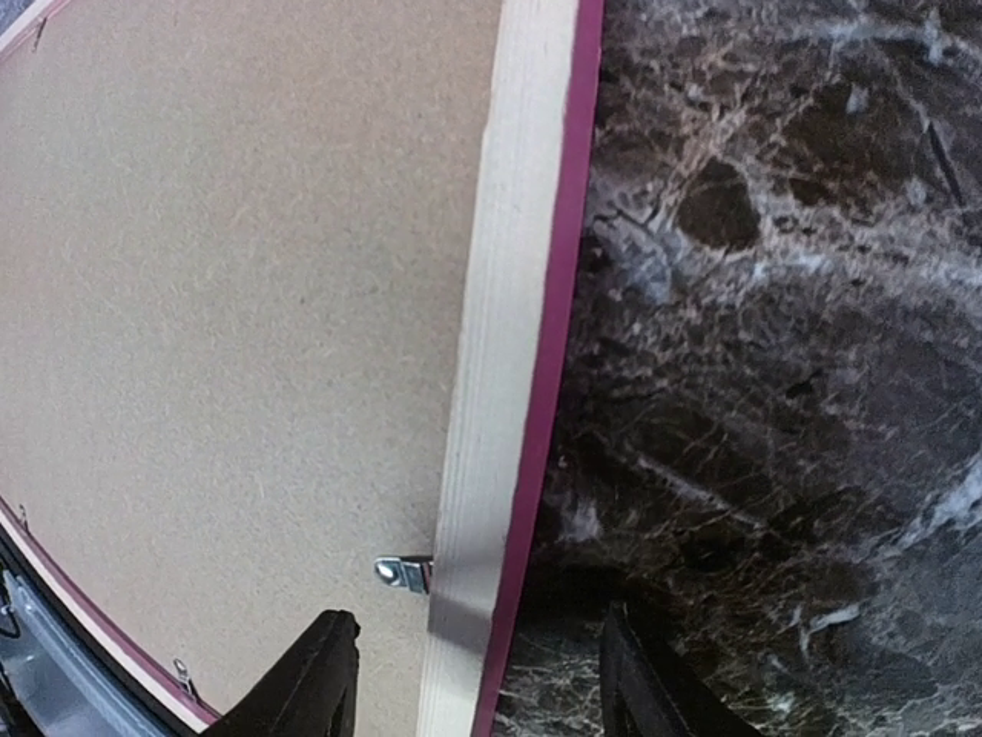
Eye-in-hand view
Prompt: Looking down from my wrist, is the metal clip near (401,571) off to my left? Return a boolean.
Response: True

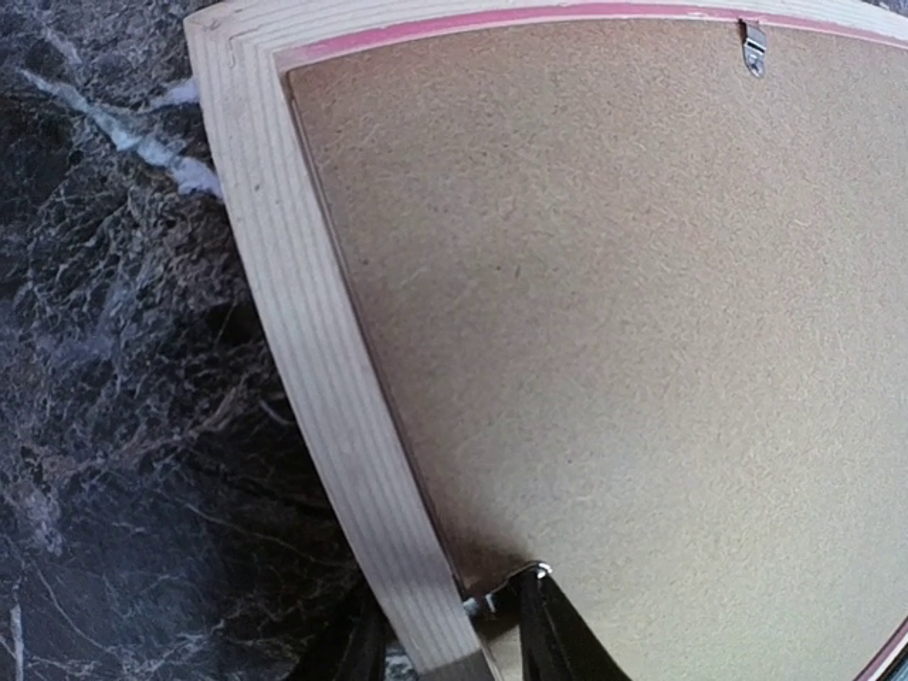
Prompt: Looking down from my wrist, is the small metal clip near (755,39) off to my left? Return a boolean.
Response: False

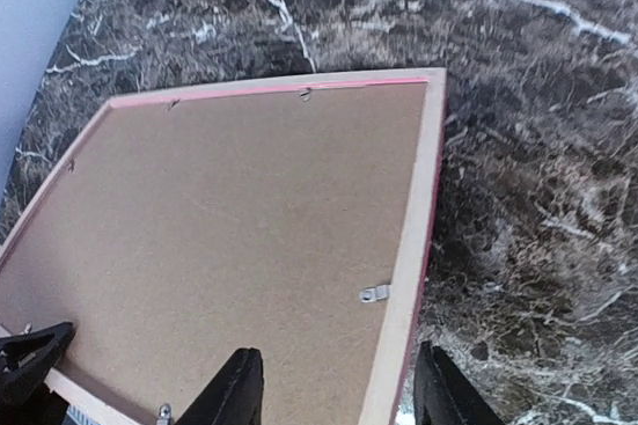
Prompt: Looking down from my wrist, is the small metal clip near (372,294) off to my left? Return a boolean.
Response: False

